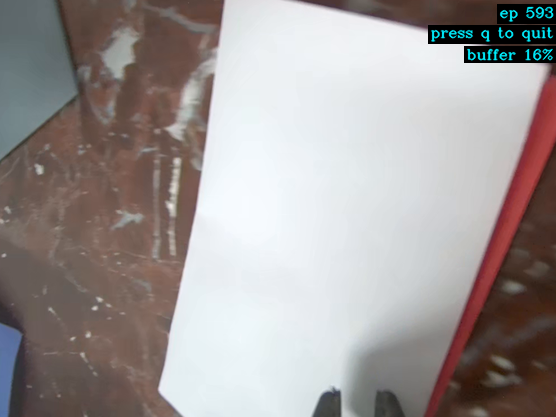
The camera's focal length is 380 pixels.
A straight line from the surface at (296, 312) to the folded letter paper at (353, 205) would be 0.035 m long.
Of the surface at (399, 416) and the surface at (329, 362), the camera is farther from the surface at (329, 362).
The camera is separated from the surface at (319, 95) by 0.093 m.
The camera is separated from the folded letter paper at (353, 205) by 0.091 m.
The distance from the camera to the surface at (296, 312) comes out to 0.108 m.
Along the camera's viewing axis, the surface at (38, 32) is 0.178 m out.
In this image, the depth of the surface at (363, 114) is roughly 0.085 m.
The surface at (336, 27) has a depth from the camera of 0.088 m.
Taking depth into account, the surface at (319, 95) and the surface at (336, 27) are 0.015 m apart.
